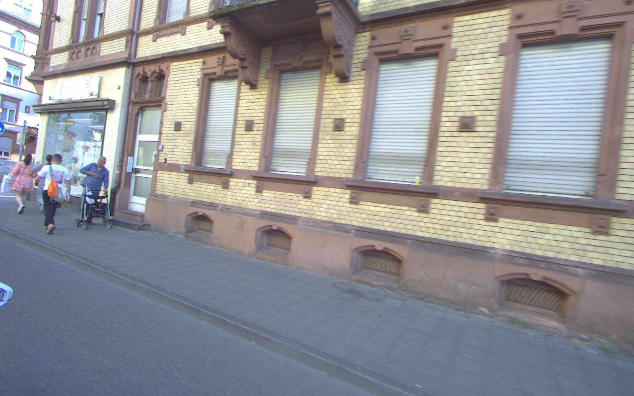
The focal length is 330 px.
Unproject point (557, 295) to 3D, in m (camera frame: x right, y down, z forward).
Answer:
(3.28, 1.17, 4.46)

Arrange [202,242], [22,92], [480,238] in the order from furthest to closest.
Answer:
[22,92] → [202,242] → [480,238]

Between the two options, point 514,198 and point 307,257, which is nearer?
point 514,198

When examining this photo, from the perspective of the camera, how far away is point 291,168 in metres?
6.80

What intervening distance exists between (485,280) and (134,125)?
9857 mm

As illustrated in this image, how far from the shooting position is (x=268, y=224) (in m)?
6.68

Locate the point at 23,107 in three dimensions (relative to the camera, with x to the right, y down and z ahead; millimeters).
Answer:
(-34187, -11144, 37769)

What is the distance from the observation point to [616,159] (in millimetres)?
4133

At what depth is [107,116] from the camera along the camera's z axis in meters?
9.81

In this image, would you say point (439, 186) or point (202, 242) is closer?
point (439, 186)

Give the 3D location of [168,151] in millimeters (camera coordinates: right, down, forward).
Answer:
(-3969, -1410, 8618)

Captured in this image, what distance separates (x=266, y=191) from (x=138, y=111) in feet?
18.2

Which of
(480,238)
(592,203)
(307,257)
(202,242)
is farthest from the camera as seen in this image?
(202,242)

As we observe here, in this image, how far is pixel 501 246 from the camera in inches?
186

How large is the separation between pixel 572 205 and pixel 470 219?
123cm

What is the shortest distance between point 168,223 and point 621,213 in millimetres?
8679

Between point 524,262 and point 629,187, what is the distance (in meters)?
1.48

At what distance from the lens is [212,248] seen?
7.45 metres

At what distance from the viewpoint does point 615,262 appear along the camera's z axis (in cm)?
408

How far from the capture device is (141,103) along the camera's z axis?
9349 mm

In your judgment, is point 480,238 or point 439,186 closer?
point 480,238

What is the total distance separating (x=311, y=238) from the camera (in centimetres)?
615

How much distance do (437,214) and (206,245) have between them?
514 cm
